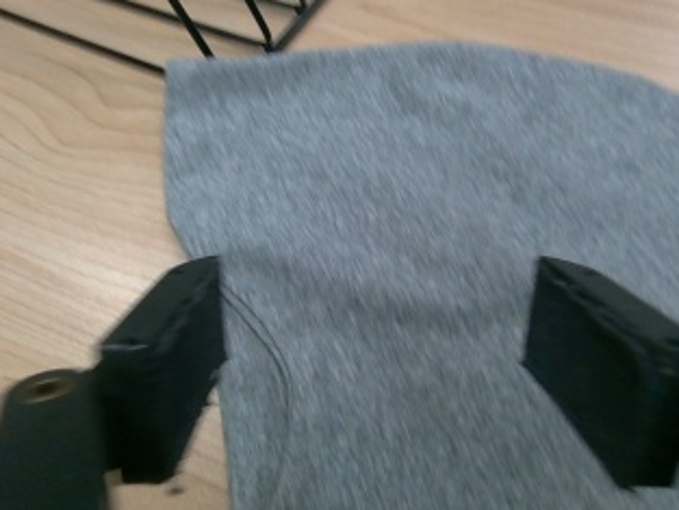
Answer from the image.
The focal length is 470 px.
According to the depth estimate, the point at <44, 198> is 17.4 cm from the camera.
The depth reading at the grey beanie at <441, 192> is 16.9 cm.
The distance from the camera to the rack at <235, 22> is 22.2 cm.
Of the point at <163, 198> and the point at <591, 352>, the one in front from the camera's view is the point at <591, 352>.
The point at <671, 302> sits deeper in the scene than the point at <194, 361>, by 6.9 cm.
